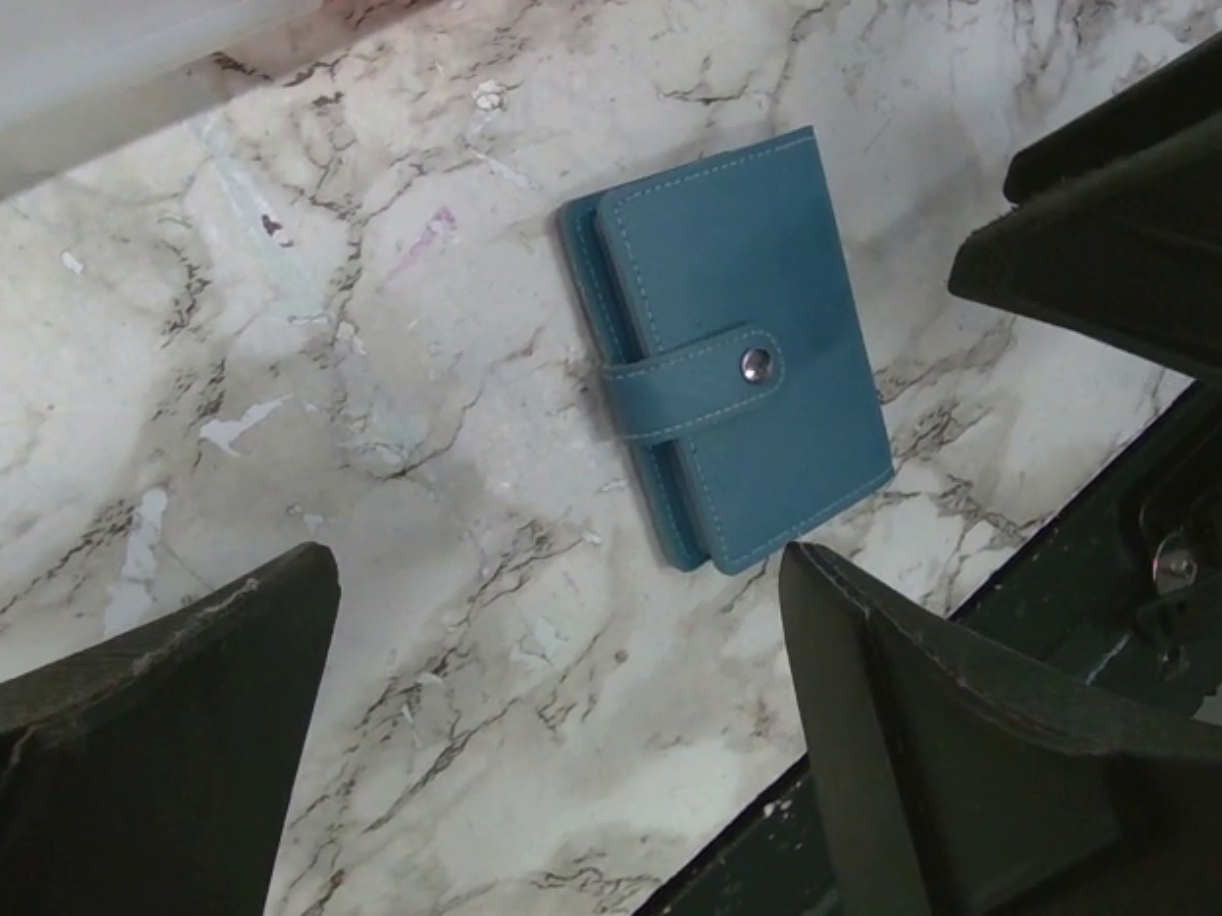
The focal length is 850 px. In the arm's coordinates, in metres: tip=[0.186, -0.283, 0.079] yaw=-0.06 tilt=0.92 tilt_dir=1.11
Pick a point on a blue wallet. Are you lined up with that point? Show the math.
Blue wallet: pixel (707, 244)
Where the gripper would land, going straight down: (443, 519)
Error right in the image ~ 0.062 m
Error up in the image ~ 0.070 m
Image right, in the arm's axes = (cos(yaw), sin(yaw)) = (cos(-0.06), sin(-0.06)) = (0.998, -0.060)
Image up, in the arm's axes = (-sin(yaw), cos(yaw)) = (0.060, 0.998)
Move = error right * image right + error up * image up = 0.062 * (0.998, -0.060) + 0.070 * (0.060, 0.998) = (0.066, 0.066) m
Target = tip + move = (0.186, -0.283) + (0.066, 0.066) = (0.252, -0.217) m
Distance to move = sqrt(0.066**2 + 0.066**2) = 0.093 m
Lined up (within 0.02 m)? 0.093 >= 0.02, so no
